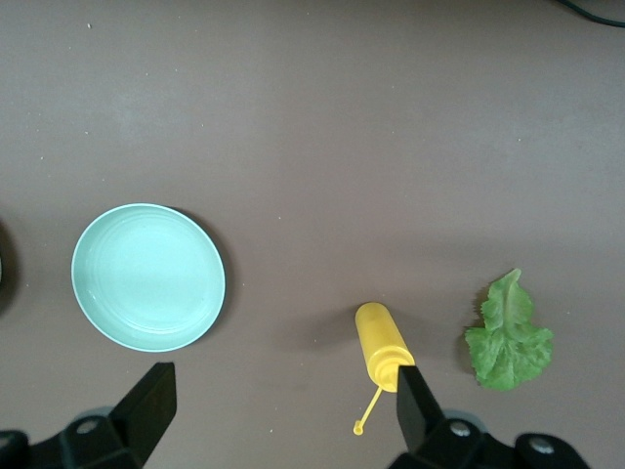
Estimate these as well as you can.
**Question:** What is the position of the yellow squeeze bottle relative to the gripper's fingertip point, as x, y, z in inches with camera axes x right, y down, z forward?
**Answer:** (3.2, 2.2, 8.5)

